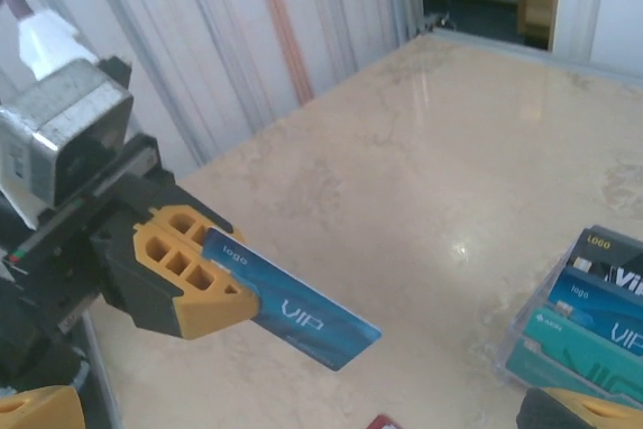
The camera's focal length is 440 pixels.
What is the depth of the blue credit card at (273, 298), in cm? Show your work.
True size ≈ 8.4 cm
Edge pixels: (202, 254), (360, 352)
Apparent size = √((360 - 202)² + (352 - 254)²) = 186 px
Distance from the camera = focal length · true size / apparent size = 440 · 8.4 / 186 = 19.9 cm
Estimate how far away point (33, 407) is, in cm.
8.0
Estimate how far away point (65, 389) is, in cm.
9.0
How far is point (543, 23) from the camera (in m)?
0.711
